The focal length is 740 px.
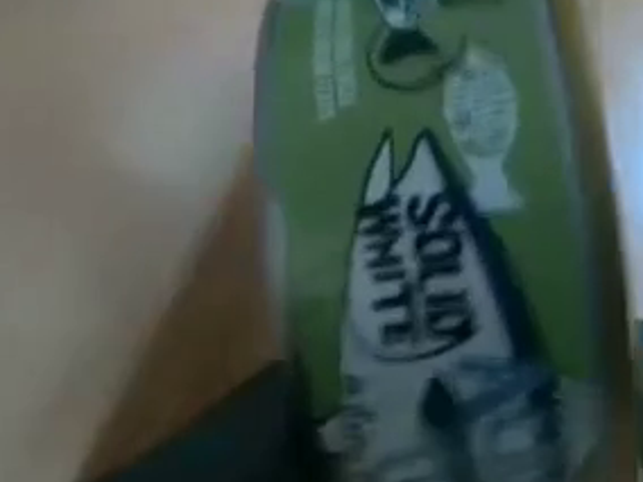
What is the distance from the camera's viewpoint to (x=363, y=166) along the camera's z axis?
74 mm

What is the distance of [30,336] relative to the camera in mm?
118

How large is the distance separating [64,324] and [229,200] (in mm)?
43

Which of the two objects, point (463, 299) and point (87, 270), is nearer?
point (463, 299)

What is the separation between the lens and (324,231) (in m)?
0.074

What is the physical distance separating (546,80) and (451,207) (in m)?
0.017

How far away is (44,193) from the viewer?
0.133 m

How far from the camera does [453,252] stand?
0.230ft

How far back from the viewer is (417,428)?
0.237 feet

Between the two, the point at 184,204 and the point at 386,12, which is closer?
the point at 386,12

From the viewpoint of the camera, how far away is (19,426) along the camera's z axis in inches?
4.35

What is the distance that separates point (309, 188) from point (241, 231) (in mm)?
75

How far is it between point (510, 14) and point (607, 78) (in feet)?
0.749

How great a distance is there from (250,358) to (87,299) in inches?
1.12

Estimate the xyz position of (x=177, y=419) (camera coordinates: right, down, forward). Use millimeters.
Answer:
(-22, 28, 121)

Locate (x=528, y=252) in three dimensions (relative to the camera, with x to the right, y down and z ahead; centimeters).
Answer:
(2.0, 0.1, 6.9)

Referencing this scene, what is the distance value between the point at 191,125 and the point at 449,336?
103 millimetres

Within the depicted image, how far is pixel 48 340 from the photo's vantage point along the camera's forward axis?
119 mm

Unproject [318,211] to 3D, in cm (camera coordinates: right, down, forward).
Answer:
(0.0, -0.3, 7.5)

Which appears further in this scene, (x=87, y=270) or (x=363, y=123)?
(x=87, y=270)

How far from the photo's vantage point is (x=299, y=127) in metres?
0.077
